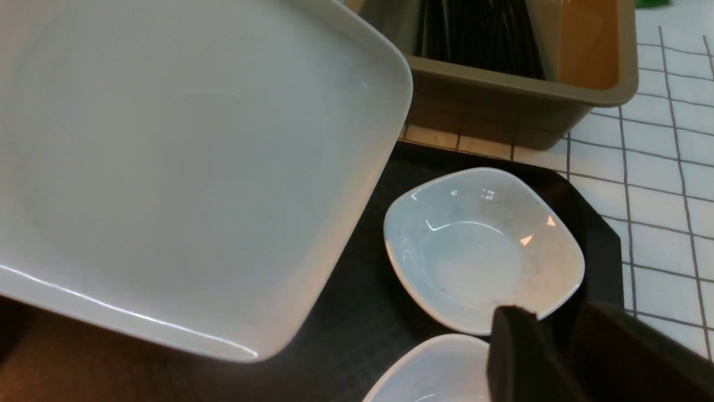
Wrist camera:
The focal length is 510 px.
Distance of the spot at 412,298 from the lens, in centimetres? about 37.0cm
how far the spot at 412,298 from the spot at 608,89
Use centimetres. about 21.0cm
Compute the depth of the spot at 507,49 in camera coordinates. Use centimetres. about 54.2cm
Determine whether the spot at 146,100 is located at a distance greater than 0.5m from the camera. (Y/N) N
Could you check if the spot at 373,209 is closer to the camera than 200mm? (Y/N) N
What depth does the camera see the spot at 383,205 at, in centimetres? about 42.0cm
